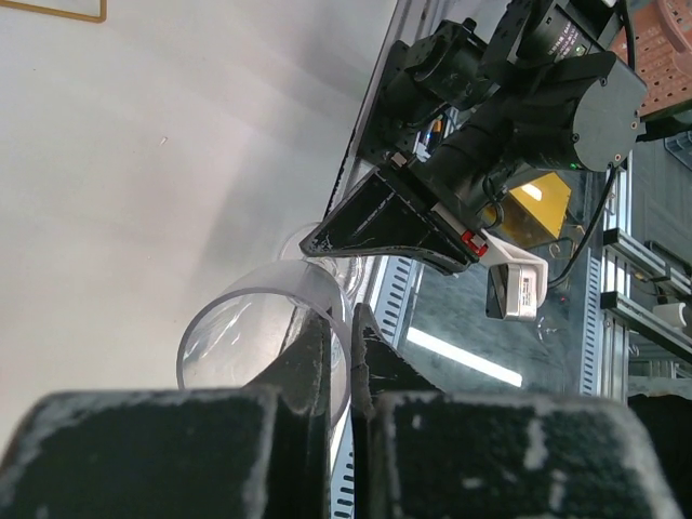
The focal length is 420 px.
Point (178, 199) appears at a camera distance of forty centimetres.
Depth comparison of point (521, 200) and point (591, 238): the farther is point (591, 238).
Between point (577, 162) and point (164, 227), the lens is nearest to point (577, 162).
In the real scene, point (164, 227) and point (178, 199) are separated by three centimetres, point to point.
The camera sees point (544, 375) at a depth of sixty centimetres.
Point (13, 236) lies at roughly thirty-three centimetres from the camera.
